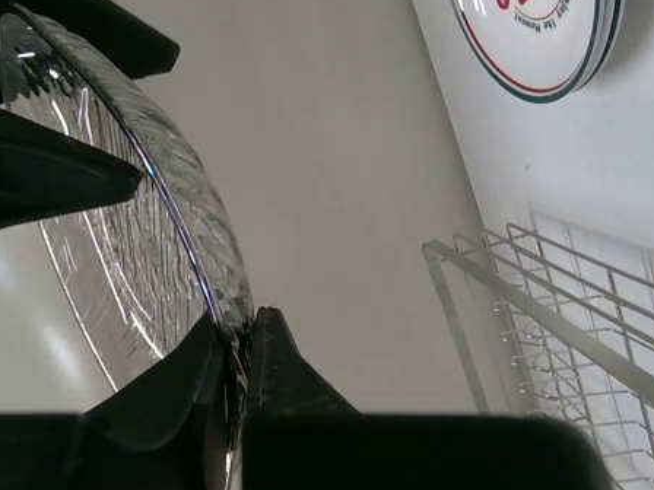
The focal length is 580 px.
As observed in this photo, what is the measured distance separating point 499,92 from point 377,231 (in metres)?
0.249

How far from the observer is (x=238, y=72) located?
67.8cm

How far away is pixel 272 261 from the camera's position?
2.433 ft

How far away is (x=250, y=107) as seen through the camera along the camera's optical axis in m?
0.690

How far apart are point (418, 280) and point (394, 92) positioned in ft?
0.810

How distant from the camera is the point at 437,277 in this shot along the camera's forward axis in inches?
28.59

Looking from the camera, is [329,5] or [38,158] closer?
[38,158]

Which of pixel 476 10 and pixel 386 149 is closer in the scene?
pixel 476 10

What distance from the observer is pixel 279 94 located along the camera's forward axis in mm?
692

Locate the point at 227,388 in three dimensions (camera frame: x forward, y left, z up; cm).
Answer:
(11.6, 2.1, -3.0)

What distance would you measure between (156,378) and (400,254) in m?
0.690

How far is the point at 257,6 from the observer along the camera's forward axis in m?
0.664

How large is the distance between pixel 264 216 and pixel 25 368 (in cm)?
38.1

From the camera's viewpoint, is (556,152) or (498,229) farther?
(498,229)

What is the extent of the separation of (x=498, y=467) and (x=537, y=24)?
45.0 cm

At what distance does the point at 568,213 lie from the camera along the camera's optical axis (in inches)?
20.97

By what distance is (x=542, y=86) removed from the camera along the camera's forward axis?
42.6 centimetres

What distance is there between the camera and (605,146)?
17.27 inches

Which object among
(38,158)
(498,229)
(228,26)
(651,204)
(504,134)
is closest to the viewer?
(38,158)

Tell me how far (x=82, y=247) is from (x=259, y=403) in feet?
0.474

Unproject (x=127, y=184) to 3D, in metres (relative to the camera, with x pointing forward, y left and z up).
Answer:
(0.152, 0.055, 0.017)

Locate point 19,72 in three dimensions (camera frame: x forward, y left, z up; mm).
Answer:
(182, 103, 58)

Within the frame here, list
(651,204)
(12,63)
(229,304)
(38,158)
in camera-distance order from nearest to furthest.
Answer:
1. (229,304)
2. (38,158)
3. (12,63)
4. (651,204)
